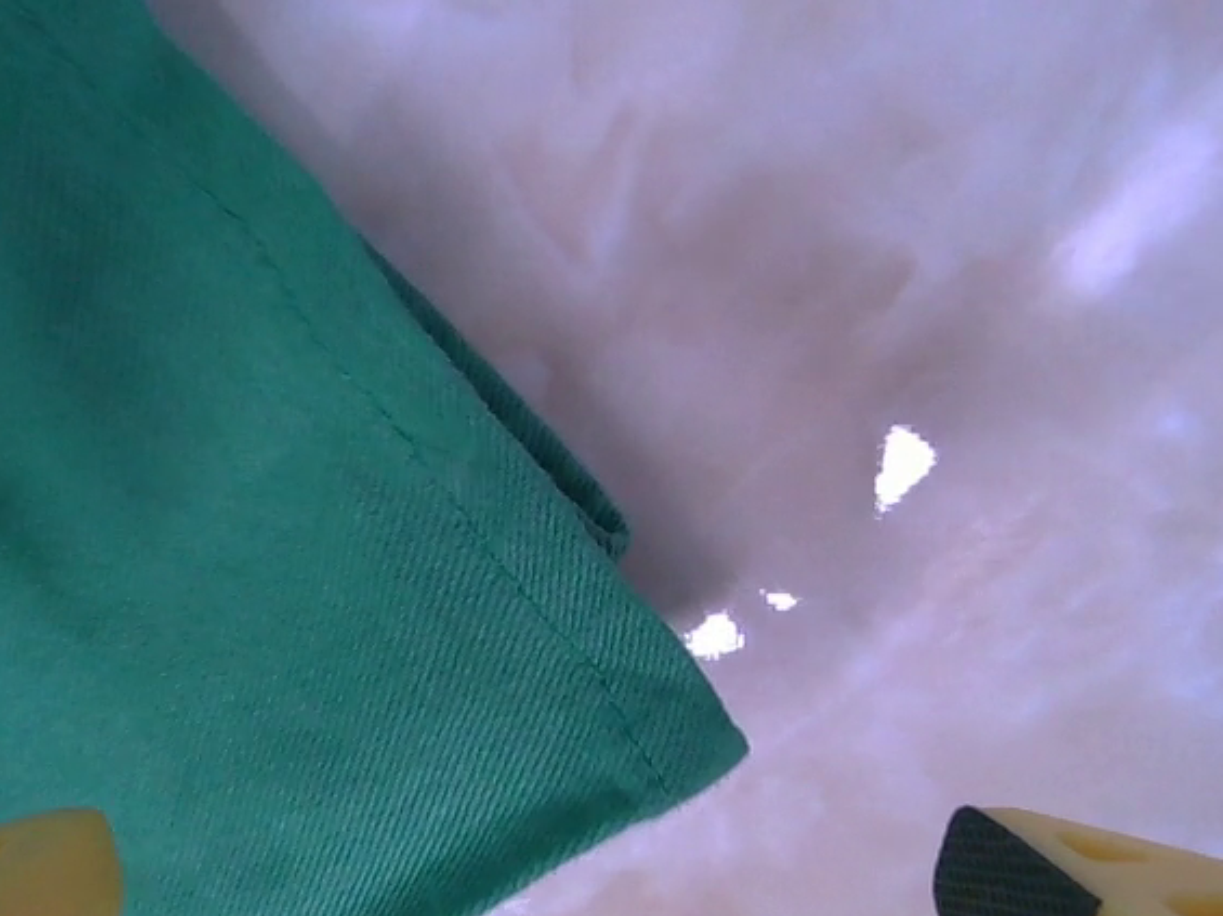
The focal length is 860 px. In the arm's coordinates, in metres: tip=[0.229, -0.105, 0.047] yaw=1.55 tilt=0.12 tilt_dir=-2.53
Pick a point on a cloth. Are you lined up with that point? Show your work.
Cloth: pixel (215, 557)
Spot straight below the gripper: (547, 720)
Offset right in the picture: about -0.049 m
Offset up in the picture: about 0.019 m
Picture right, in the arm's axes = (cos(yaw), sin(yaw)) = (cos(1.55), sin(1.55)) = (0.021, 1.000)
Picture up, in the arm's axes = (-sin(yaw), cos(yaw)) = (-1.000, 0.021)
Move = offset right * picture right + offset up * picture up = -0.049 * (0.021, 1.000) + 0.019 * (-1.000, 0.021) = (-0.020, -0.049) m
Target = tip + move = (0.229, -0.105) + (-0.020, -0.049) = (0.209, -0.154) m
Length of the move = sqrt((-0.020)^2 + (-0.049)^2) = 0.053 m
Lined up (within 0.02 m)? 0.053 >= 0.02, so no
